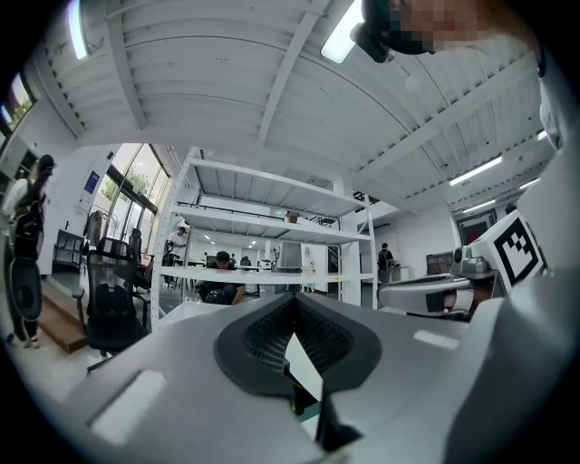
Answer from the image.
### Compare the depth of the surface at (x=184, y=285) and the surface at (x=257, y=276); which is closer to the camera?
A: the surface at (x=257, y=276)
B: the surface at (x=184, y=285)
A

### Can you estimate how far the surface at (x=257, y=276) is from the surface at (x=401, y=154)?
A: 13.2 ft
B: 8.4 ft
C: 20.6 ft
B

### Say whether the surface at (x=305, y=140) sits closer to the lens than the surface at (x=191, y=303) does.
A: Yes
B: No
B

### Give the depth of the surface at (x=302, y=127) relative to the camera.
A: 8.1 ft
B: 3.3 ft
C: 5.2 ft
C

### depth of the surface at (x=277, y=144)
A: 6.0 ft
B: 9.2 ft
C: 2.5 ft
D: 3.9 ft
A

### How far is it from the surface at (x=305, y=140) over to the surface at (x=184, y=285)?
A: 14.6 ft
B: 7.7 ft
B

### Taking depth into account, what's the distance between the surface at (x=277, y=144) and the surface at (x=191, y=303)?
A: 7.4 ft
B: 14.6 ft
A

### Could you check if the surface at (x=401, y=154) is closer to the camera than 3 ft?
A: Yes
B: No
B

